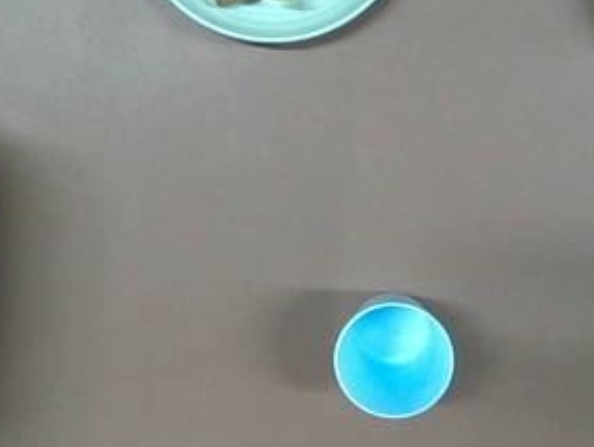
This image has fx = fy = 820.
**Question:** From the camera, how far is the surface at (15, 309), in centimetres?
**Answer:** 61.9 centimetres

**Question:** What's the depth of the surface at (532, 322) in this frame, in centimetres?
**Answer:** 59.9 centimetres

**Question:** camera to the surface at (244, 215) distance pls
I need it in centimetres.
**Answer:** 60.1 centimetres

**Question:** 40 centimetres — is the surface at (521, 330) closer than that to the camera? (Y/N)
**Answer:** N

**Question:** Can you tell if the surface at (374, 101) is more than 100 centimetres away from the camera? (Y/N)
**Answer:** N

